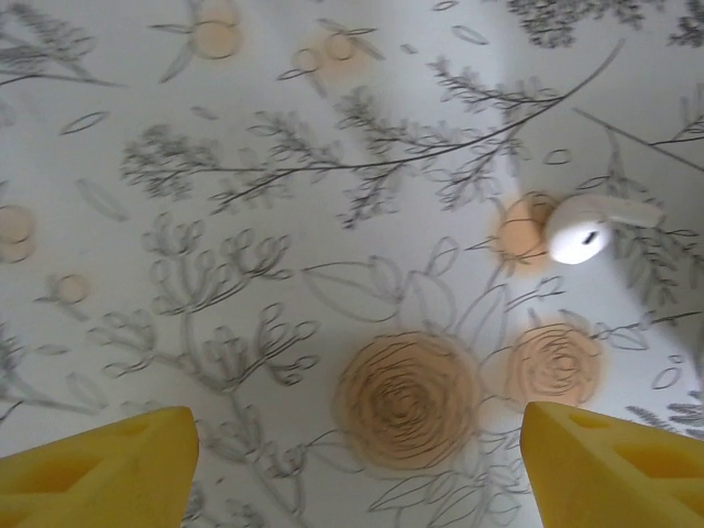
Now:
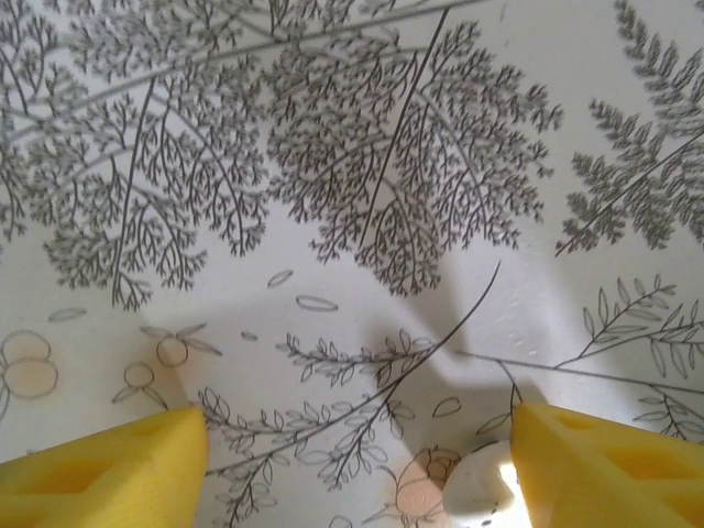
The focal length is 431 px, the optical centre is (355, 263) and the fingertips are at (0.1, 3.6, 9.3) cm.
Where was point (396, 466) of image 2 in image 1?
[505, 201]
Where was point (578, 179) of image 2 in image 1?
out of view
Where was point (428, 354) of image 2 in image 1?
[551, 104]
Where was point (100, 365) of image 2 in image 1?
[277, 43]
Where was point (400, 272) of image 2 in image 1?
[542, 26]
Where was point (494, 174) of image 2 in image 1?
out of view
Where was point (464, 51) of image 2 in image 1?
out of view
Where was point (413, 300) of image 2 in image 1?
[548, 53]
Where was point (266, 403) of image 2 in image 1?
[409, 114]
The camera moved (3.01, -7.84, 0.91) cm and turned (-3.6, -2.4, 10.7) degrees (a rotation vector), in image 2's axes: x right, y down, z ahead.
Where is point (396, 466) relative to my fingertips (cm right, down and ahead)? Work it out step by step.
Same point in image 1: (505, 201)
Lens distortion: small
With the camera's turn undone = (505, 201) rotated by (3.6, 2.4, -10.7) degrees = (510, 143)
Parallax in y = 143 - 466 = -323 px
Pixels from centre = 143 - 263 = -120 px
Depth = (focal length * move down - pixels from centre * move ahead) / parallax = (431 * (-7.84) - (-120) * 0.91) / (-323) = (-3379.04 - (-109.2)) / (-323) = -3269.84 / (-323) = 10.1 cm
Right of the camera = (x - centre x) * depth / focal length = (396 - 355) * 10.1 / 431 = 1.0 cm
Down from the camera = (y - centre y) * depth / focal length = (466 - 263) * 10.1 / 431 = 4.8 cm
Offset = (right, down, depth) - fingertips = (1.0, 4.8, 10.1) - (0.1, 3.6, 9.3) = (0.9, 1.2, 0.8) cm
Between the fingers? maybe
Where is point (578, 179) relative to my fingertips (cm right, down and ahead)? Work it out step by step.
Same point in image 1: out of view, so can't triangulate
Depth ≈ 9.5 cm
Right of the camera = (x - centre x) * depth / focal length = (578 - 355) * 9.5 / 431 = 4.9 cm
Down from the camera = (y - centre y) * depth / focal length = (179 - 263) * 9.5 / 431 = -1.9 cm
Offset = (right, down, depth) - fingertips = (4.9, -1.9, 9.5) - (0.1, 3.6, 9.3) = (4.8, -5.5, 0.2) cm
Between the fingers? no
